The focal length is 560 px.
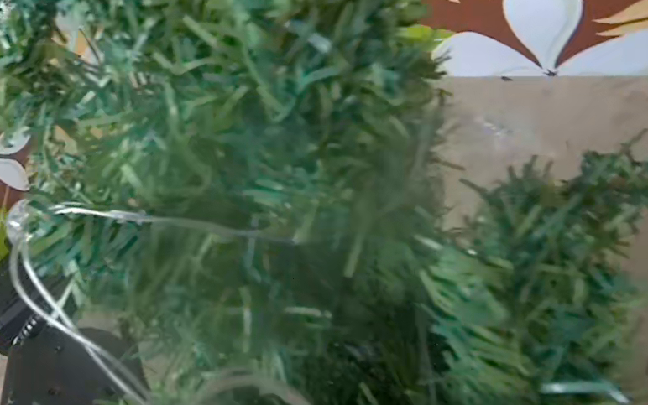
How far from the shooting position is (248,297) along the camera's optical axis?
156 millimetres

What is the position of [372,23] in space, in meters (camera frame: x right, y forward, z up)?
(0.009, 0.139, 0.038)

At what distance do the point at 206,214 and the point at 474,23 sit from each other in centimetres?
56.2

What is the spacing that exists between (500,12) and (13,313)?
0.59 meters

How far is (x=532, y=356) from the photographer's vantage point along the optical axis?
0.17 meters

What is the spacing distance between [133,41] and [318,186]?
0.187 feet

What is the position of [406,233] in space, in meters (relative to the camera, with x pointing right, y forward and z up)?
(0.019, 0.168, -0.008)

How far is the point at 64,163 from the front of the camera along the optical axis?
146mm

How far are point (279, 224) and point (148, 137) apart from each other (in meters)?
0.04

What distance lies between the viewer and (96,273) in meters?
0.14

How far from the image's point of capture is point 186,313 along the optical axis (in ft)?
0.49

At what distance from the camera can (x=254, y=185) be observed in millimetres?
152

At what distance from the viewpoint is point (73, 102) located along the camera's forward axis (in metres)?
0.15

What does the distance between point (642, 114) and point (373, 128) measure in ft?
1.55

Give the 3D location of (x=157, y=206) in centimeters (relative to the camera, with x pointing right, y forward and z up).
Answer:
(-4.4, 14.4, -0.1)

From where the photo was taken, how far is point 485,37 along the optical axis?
66.5 cm

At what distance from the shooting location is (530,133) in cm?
59.4

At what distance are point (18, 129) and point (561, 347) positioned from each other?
157mm
